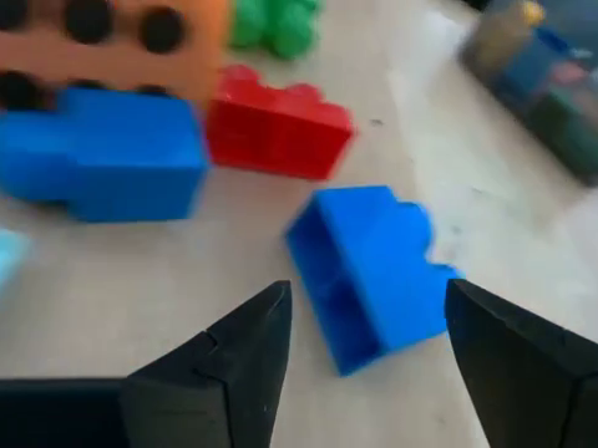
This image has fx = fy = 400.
Right or left — which way should the gripper go to line up with the red block at (278, 125)?

left

If you use the red block at (278, 125) as a reference, is the blue block at (370, 280) on the left or the right in the photo?

right

For the gripper to reach the red block at (278, 125), is the correct image-space direction down or up?

up

If the robot picked up the red block at (278, 125), which way would it have to carry it in the image to reach the blue block at (370, 280), down or up?

down

